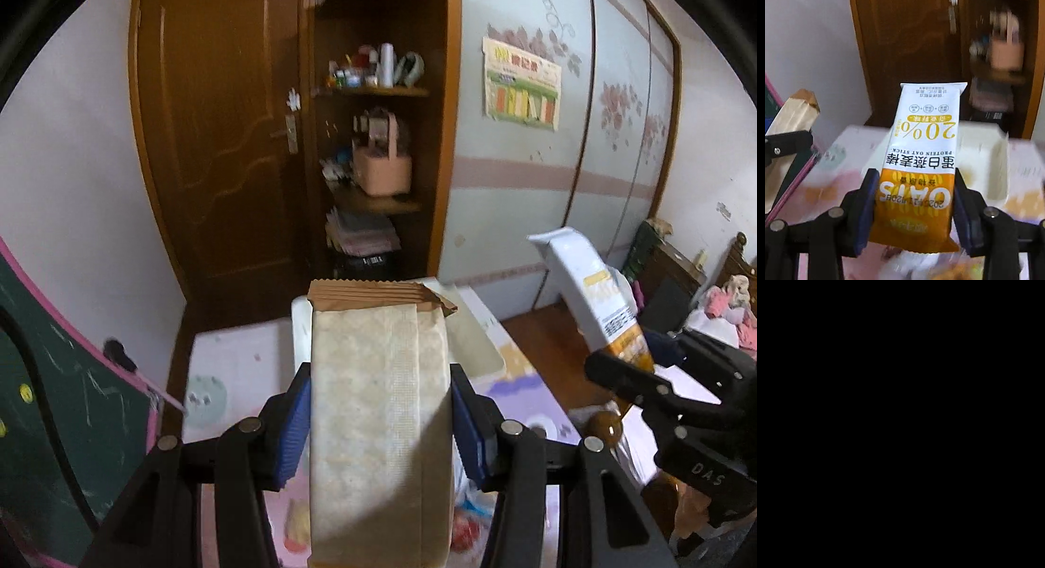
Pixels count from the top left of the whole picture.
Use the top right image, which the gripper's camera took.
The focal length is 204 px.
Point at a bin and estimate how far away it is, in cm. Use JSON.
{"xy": [991, 161], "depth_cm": 52.6}
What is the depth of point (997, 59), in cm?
94.4
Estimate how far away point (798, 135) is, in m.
0.152
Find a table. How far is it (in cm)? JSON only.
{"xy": [1027, 167], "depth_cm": 48.4}
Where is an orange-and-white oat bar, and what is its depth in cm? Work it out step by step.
Position in the image: (921, 167)
Opposite edges: (883, 165), (955, 168)
Size in pixels = sqrt((955 - 883)^2 + (168 - 165)^2) = 72 px
Actual size ≈ 4.0 cm
Depth = focal length * actual size / size in pixels = 204 * 4.0 / 72 = 11.3 cm
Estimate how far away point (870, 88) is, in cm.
183.4
